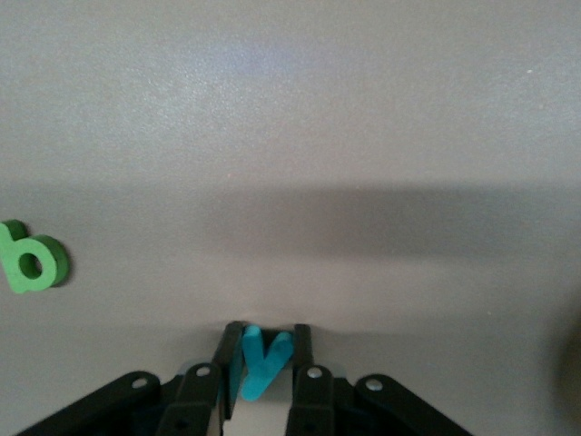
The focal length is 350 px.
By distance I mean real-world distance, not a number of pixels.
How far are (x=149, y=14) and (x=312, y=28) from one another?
6.4 cm

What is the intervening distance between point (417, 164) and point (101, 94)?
0.13m

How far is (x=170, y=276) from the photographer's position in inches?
6.12

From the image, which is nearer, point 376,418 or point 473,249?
point 376,418

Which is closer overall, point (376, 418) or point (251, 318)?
point (376, 418)

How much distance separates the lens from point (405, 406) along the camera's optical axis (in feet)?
0.33

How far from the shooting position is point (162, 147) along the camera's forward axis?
14.5 centimetres

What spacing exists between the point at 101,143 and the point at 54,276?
61mm

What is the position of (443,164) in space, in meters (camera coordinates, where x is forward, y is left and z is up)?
(0.140, -0.060, 0.022)

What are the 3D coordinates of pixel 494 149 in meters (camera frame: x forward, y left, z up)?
(0.138, -0.080, 0.028)

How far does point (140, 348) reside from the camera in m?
0.16

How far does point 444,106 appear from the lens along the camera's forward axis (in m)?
0.14

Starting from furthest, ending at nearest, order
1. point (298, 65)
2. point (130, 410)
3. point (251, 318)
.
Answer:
point (251, 318) > point (298, 65) > point (130, 410)

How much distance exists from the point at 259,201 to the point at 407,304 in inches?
3.06

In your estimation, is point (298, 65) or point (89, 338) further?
point (89, 338)

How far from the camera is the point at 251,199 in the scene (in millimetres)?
147

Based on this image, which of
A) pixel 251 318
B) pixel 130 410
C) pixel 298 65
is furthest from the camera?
pixel 251 318

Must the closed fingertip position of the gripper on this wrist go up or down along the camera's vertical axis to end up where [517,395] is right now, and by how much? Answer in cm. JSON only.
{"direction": "down", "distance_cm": 1.9}

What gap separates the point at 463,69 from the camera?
0.13 m

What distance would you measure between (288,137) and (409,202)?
0.184ft

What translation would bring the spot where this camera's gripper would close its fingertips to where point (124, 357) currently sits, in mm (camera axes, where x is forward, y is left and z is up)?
(0, 68, -5)

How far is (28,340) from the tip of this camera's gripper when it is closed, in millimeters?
115

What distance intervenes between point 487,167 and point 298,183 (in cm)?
7.6

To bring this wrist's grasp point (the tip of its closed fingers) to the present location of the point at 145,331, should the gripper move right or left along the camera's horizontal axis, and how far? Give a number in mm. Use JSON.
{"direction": "left", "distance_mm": 57}

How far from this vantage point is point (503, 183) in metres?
0.14

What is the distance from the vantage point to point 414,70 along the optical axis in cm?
13.4

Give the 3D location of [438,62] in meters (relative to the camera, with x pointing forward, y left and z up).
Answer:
(0.133, -0.056, 0.060)
